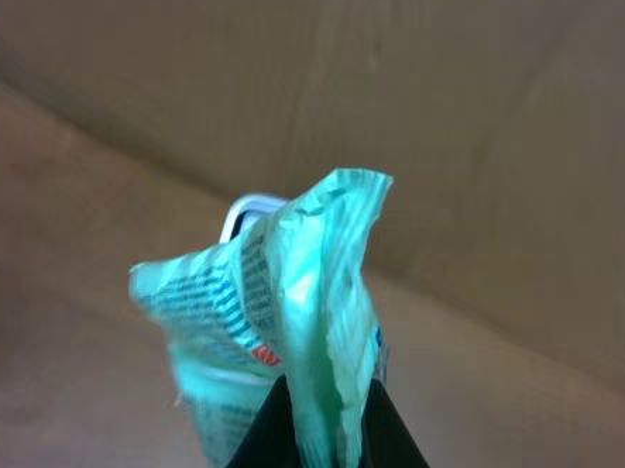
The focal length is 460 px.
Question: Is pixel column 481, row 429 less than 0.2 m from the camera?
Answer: no

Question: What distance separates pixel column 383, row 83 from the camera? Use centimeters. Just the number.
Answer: 32.8

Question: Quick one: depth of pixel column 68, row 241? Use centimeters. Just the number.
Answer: 44.3

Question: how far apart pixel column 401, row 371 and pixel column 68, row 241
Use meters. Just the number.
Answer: 0.336

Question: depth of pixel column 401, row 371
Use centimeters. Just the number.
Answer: 42.1

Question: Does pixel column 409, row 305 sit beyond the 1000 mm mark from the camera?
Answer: no

